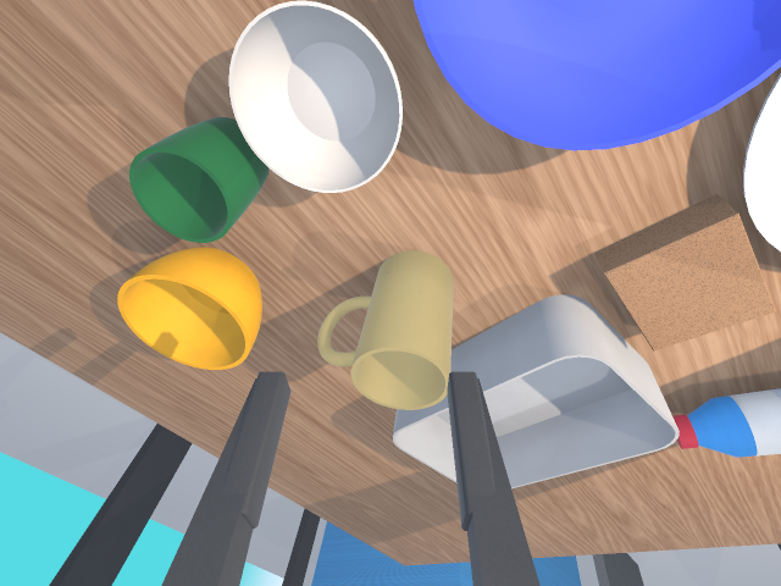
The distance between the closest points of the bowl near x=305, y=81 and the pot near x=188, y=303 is 4.2 in.
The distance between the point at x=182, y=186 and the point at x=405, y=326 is 7.1 in.
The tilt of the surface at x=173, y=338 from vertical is 6°.
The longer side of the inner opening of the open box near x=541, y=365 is 8.3 in.
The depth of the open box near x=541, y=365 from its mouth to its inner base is 2.4 in.
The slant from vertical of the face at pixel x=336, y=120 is 90°.
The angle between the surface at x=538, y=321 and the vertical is 0°.
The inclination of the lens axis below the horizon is 49°.
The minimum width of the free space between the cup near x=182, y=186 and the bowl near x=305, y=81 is 0.5 in.
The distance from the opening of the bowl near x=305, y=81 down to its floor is 1.3 in.
